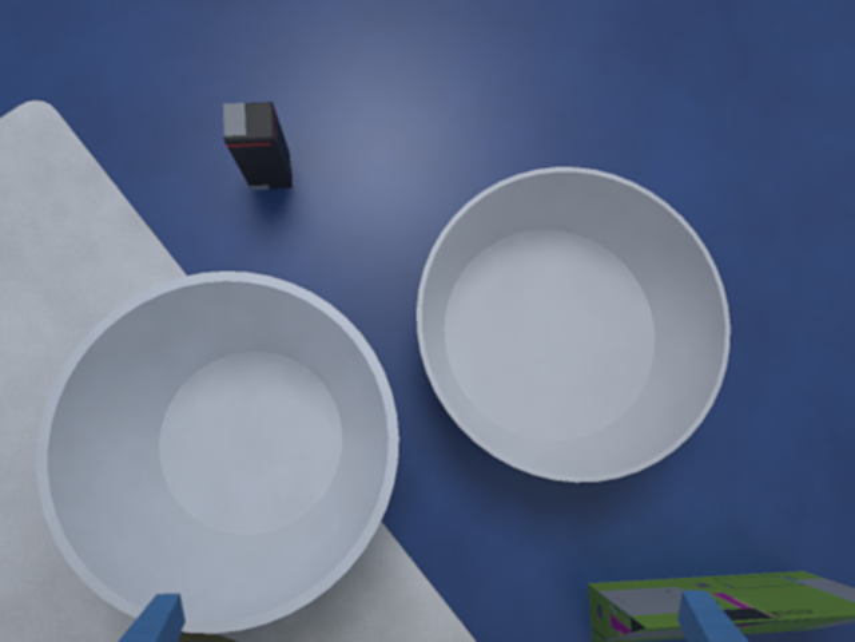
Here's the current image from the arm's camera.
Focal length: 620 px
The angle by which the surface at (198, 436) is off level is 0°.
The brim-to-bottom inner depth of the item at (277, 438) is 5 centimetres.
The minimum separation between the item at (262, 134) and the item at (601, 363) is 7 centimetres.
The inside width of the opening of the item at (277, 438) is 12 centimetres.
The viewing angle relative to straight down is 11°.
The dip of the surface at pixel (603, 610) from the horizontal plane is 90°.
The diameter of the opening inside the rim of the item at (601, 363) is 12 centimetres.
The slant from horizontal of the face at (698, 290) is 77°.
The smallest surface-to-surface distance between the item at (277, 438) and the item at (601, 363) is 2 centimetres.
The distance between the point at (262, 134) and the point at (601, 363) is 18 centimetres.
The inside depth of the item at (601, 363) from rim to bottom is 4 centimetres.
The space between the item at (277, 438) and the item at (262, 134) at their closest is 5 centimetres.
